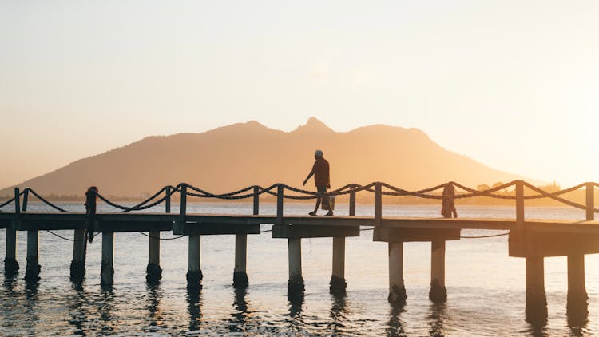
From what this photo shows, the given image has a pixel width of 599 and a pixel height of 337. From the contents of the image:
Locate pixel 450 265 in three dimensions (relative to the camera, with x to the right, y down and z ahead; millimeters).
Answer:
(9174, 5913, 48094)

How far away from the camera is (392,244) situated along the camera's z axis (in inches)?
956

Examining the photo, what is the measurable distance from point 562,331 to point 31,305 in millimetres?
17090

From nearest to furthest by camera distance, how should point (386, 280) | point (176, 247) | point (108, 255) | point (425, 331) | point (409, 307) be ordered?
point (425, 331) < point (409, 307) < point (108, 255) < point (386, 280) < point (176, 247)

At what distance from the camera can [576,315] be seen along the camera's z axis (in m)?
24.2

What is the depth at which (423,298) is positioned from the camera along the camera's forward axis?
2911 centimetres

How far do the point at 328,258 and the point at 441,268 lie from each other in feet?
92.7

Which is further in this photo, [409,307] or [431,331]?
[409,307]

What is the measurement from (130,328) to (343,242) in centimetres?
901

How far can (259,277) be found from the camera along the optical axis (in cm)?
3878

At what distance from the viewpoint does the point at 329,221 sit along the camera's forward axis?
83.1ft

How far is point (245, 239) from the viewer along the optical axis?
98.1 feet

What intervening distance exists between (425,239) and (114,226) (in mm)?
12894

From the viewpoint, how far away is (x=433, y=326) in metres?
22.5

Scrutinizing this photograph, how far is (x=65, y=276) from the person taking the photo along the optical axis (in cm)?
3762

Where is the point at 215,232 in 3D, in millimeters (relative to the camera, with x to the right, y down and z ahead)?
(-3176, 2424, 29750)

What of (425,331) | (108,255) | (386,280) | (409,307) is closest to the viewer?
(425,331)

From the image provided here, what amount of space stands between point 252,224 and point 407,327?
9.61 m

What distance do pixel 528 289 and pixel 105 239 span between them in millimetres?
16717

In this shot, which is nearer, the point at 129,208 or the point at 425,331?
the point at 425,331

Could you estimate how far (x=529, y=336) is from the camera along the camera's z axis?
20.8 meters

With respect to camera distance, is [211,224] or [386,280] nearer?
[211,224]

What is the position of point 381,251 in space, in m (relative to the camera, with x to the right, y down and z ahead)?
(6.47, 6.59, 62.34)
